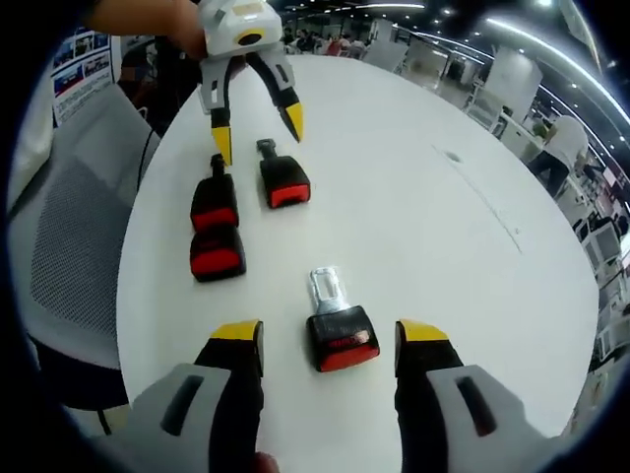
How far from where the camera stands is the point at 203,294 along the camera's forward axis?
173 mm

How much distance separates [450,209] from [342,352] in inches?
11.28

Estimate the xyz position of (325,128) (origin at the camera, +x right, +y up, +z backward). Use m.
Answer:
(0.009, 0.214, -0.377)

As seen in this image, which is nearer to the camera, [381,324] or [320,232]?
[381,324]

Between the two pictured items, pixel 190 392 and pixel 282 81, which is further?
pixel 282 81

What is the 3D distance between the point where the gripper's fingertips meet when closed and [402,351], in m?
0.058

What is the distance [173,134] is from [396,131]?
51.2 cm

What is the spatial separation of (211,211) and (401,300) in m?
0.212

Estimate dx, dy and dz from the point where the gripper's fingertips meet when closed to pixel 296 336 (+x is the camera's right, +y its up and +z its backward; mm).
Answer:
(-25, -24, -39)

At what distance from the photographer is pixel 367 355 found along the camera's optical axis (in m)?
0.137

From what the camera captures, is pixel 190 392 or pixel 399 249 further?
pixel 399 249

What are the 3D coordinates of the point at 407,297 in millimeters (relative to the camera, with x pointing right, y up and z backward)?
(90, -63, -198)

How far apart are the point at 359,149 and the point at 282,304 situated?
0.296m

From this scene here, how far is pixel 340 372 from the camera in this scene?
149 mm

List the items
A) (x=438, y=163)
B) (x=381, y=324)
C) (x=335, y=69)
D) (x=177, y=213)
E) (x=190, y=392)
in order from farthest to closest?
(x=335, y=69) → (x=438, y=163) → (x=177, y=213) → (x=381, y=324) → (x=190, y=392)

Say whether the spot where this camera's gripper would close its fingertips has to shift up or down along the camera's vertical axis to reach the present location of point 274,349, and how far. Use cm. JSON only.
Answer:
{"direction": "down", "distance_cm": 3.3}

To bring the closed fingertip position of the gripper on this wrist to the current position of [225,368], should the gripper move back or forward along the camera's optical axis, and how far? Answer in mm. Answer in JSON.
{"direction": "back", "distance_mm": 62}

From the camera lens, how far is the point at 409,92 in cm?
74.6

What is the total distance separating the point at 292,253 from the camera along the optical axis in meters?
0.213

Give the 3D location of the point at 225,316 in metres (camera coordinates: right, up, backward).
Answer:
(-0.086, -0.072, -0.165)

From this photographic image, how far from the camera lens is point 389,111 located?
0.489 meters

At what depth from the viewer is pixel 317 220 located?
244mm

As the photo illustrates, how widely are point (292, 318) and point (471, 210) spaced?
349 mm

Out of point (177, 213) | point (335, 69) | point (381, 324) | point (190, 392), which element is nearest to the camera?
point (190, 392)

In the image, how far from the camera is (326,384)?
14.2 cm

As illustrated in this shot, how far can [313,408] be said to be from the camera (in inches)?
5.04

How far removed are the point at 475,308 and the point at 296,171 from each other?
0.918 feet
